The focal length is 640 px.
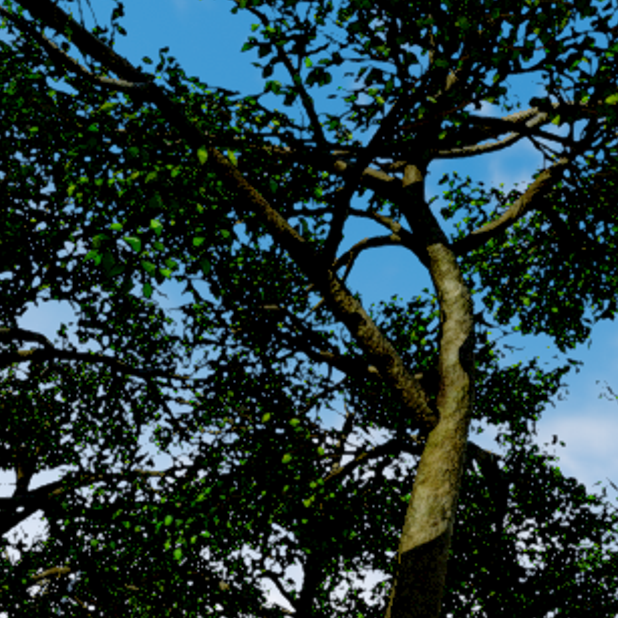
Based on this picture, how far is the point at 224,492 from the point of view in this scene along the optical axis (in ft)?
37.1

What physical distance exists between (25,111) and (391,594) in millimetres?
8658

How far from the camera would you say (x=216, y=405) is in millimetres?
21206

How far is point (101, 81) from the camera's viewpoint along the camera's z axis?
8.46 m

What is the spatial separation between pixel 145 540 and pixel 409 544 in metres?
5.59

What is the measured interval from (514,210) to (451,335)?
288cm

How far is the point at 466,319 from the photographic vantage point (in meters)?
9.70

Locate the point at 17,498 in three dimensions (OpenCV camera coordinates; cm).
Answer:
(-534, 351, 1180)

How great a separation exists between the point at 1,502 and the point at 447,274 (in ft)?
29.2

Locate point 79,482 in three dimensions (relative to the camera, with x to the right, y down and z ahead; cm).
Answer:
(-808, 620, 2271)

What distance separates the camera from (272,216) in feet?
31.0

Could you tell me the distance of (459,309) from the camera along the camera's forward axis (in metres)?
9.75

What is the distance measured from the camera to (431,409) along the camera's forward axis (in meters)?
8.59

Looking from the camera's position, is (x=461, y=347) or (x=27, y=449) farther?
(x=27, y=449)

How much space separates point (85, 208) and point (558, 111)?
760cm

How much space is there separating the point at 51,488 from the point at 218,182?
17.0 metres

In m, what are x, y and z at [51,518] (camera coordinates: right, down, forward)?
(-4.68, 3.86, 11.69)

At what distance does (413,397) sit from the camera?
866 centimetres

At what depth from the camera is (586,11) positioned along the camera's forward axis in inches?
270
